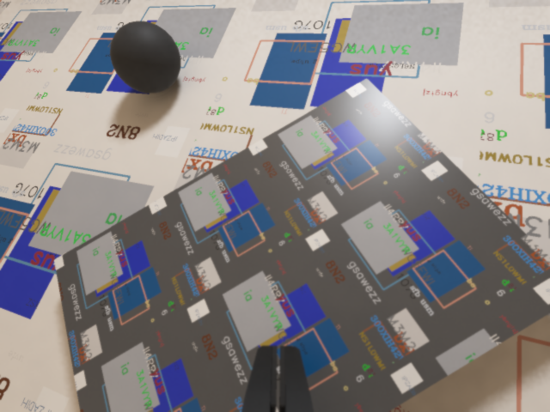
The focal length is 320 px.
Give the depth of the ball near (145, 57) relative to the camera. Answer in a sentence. The camera is separated from the ball near (145, 57) by 222 millimetres.
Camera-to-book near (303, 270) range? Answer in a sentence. From where the picture was taken, the book near (303, 270) is about 154 millimetres away.
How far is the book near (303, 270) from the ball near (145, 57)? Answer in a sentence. Measured in 3D, the distance from the book near (303, 270) to the ball near (145, 57) is 182 millimetres.
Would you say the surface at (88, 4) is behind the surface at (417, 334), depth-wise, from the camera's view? yes
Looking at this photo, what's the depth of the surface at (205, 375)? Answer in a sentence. Along the camera's viewing axis, the surface at (205, 375) is 144 millimetres out.
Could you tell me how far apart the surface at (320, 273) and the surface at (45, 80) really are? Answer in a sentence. Taking depth into account, the surface at (320, 273) and the surface at (45, 80) are 320 millimetres apart.
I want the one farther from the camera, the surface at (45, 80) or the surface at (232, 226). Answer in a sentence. Between the surface at (45, 80) and the surface at (232, 226), the greater distance from the camera belongs to the surface at (45, 80).
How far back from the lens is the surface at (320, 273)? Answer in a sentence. The scene depth at the surface at (320, 273) is 152 millimetres.
